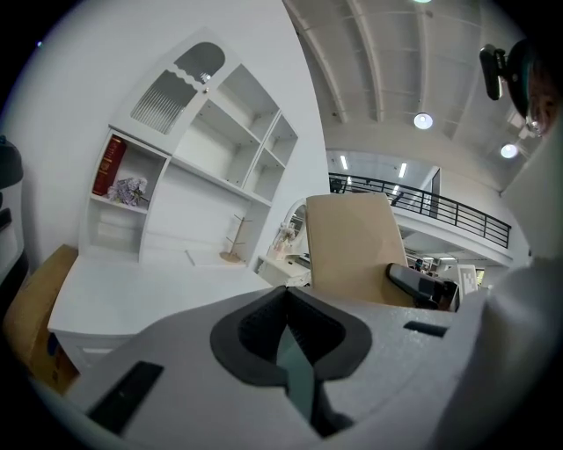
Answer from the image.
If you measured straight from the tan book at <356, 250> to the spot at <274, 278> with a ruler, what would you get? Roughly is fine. about 121 cm
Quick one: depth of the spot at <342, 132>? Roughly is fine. about 431 cm
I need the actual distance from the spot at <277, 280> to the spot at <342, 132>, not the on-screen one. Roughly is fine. about 566 cm
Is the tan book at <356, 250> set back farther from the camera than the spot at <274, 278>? no
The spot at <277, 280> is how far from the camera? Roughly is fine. about 125 cm
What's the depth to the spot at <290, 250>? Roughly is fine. about 165 cm
